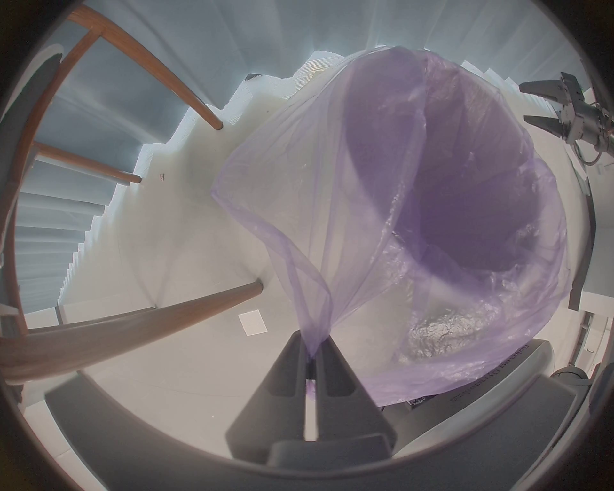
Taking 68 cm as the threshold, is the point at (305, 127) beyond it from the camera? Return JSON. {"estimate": false}
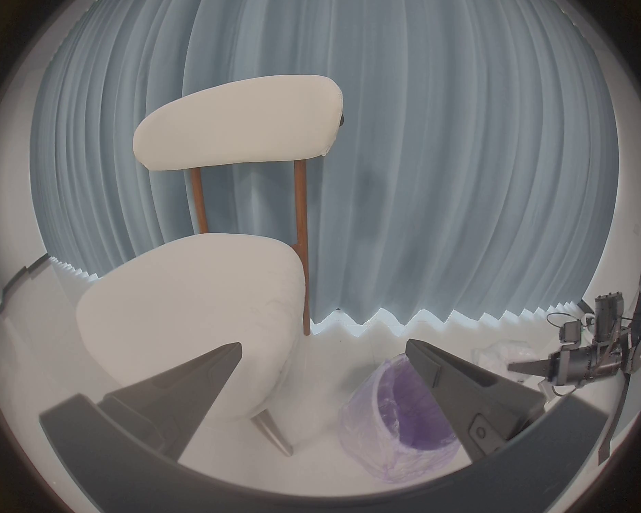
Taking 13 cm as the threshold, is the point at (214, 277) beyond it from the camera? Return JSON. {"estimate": true}
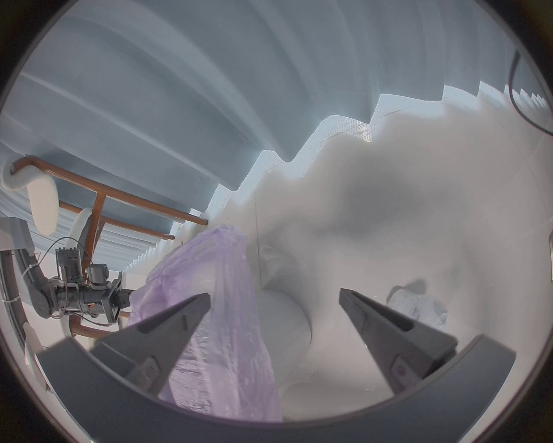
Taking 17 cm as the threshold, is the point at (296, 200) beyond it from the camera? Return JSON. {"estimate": true}
